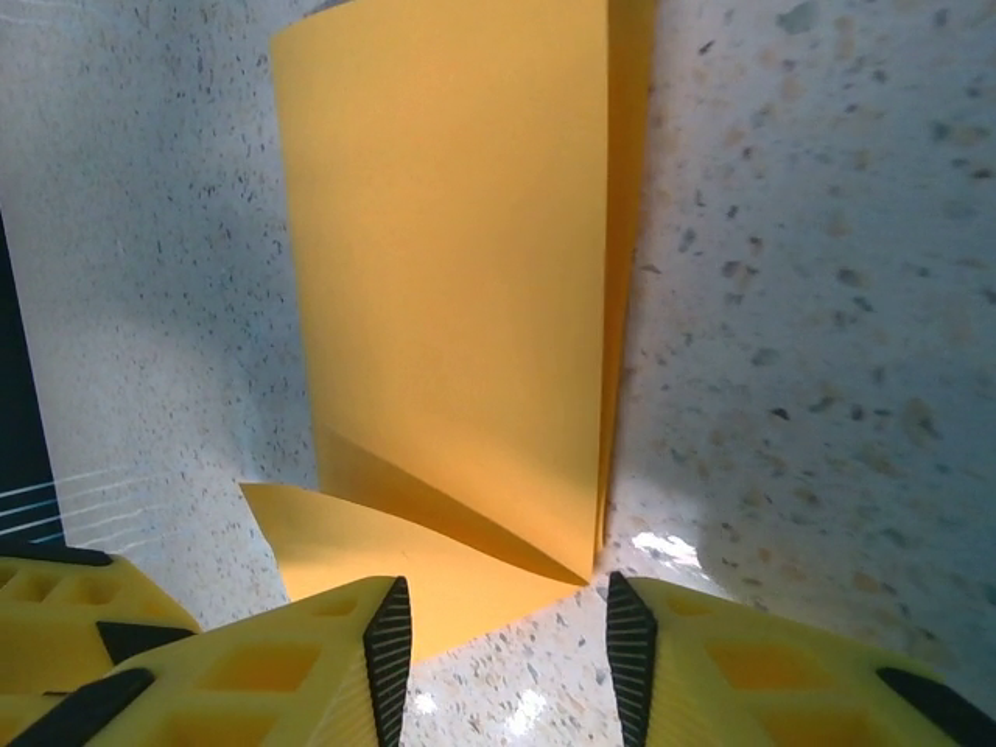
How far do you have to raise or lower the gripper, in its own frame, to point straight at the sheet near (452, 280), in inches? Move the gripper 1.4 inches up.
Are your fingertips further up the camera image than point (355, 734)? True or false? True.
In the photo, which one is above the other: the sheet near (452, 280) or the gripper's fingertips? In the photo, the sheet near (452, 280) is above the gripper's fingertips.
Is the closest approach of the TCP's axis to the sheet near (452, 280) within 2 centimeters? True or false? false
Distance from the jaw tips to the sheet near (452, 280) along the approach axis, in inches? Around 2.0 inches to go.
